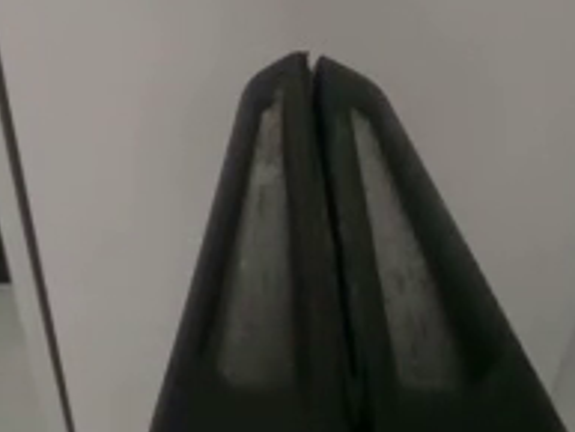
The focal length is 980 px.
| the spot at pixel <245, 13> depth estimate | 26.1 cm |
| the spot at pixel <75, 58> depth (from camera) | 26.1 cm |
| direct distance the spot at pixel <108, 117>–the spot at pixel <75, 58> | 2.3 cm |
| the spot at pixel <108, 117> z distance from camera | 27.9 cm |
